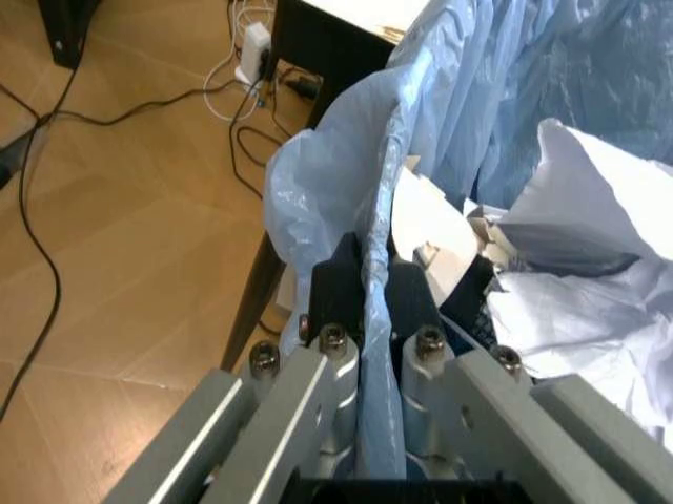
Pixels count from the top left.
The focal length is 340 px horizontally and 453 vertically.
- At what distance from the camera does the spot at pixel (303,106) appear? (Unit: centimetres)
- 129.9 cm.
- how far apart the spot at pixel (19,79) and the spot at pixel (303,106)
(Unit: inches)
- approx 32.8 in
